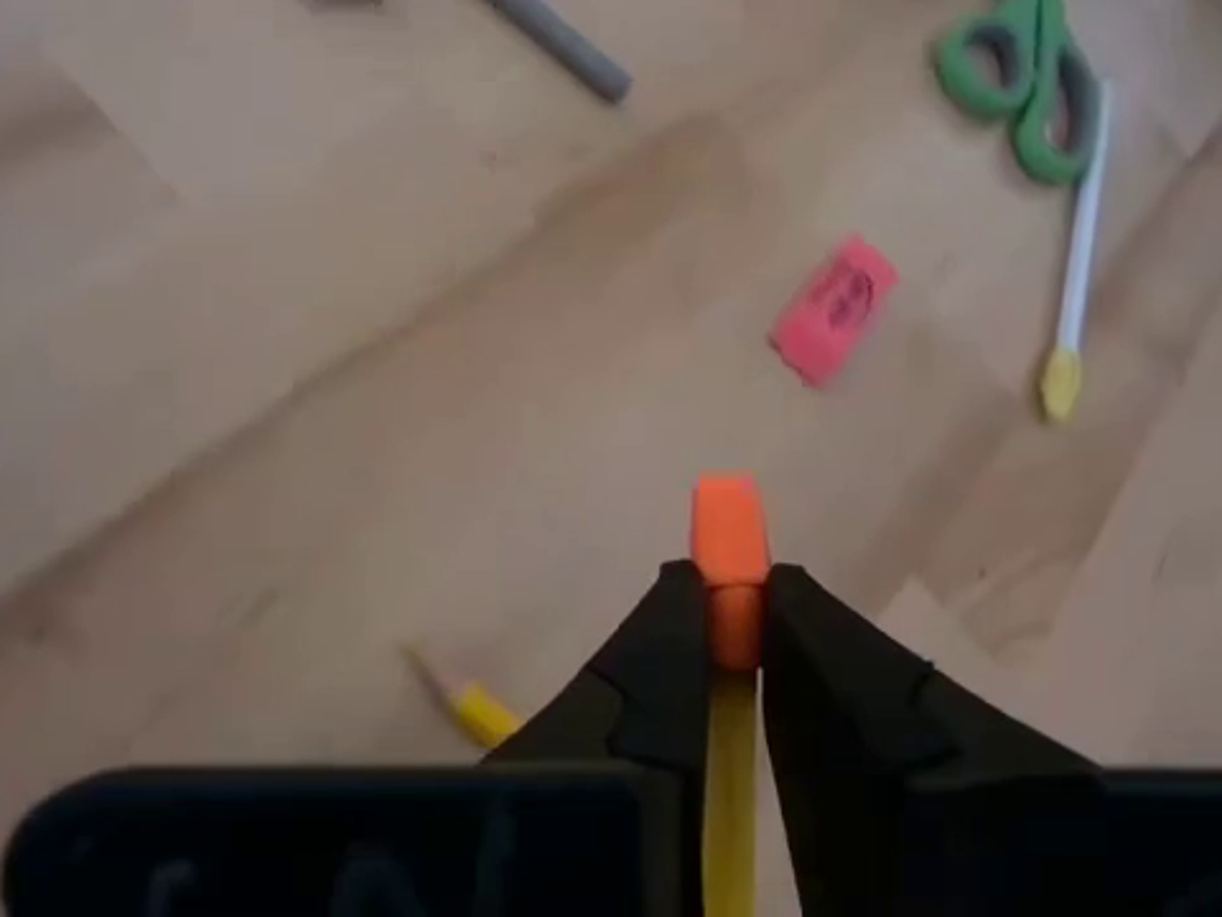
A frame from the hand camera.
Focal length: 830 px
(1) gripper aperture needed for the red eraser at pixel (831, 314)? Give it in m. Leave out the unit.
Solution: 0.020
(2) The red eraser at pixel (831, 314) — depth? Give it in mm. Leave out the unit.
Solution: 242
